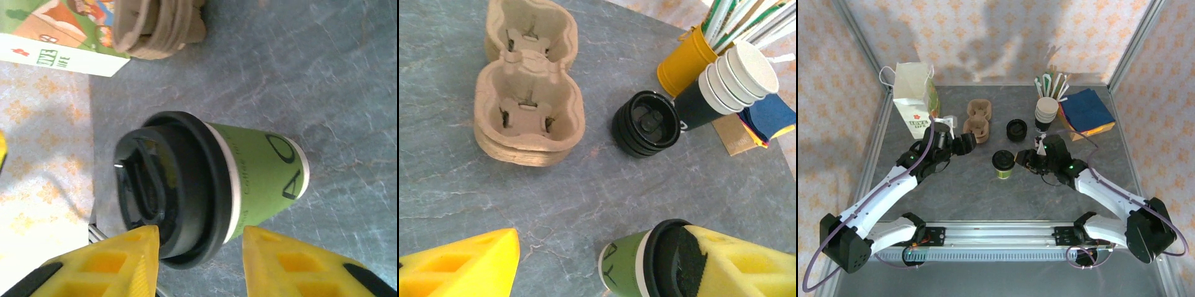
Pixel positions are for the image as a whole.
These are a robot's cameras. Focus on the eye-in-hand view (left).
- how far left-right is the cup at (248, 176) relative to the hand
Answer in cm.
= right: 2.5
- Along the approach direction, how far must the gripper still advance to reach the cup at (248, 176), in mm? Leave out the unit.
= 41
